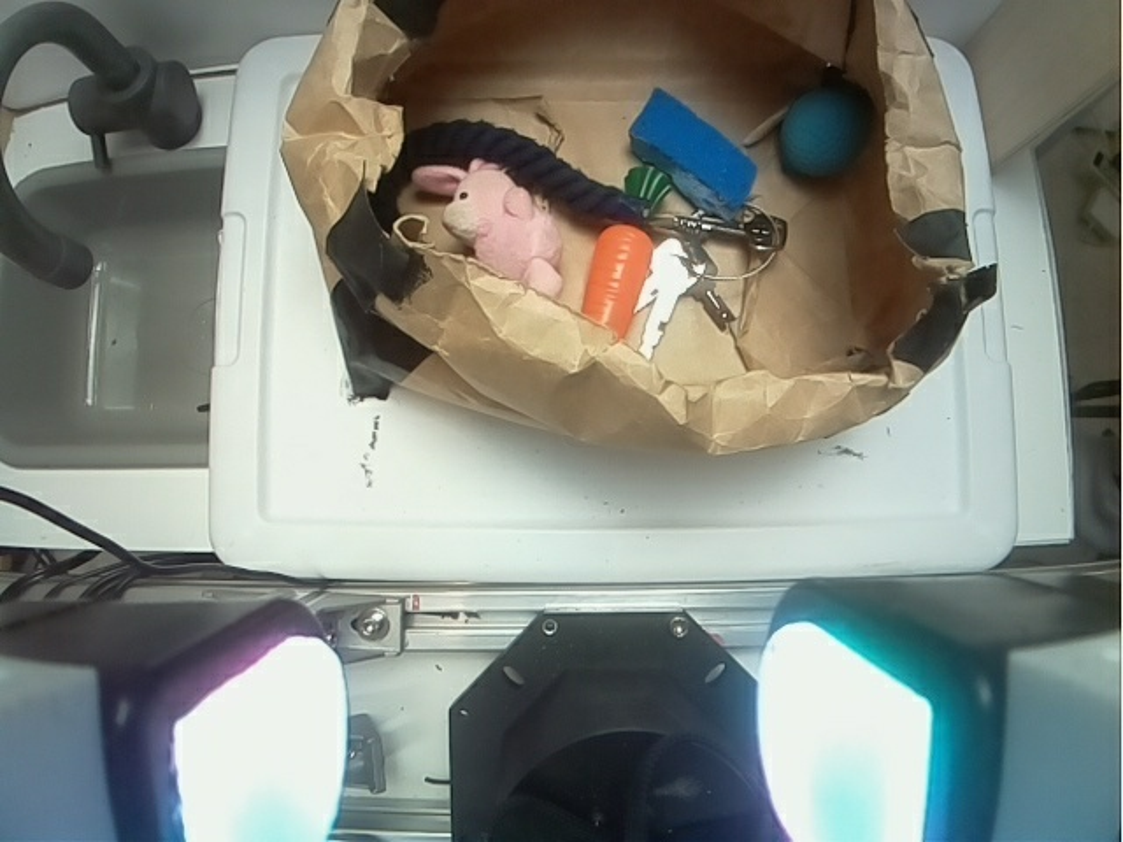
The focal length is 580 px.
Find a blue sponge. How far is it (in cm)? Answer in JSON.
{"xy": [693, 148], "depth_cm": 27.9}
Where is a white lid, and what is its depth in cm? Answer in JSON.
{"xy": [597, 493], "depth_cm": 28.4}
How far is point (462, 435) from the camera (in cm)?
28.7
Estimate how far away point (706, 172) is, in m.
0.277
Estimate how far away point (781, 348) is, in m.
0.291
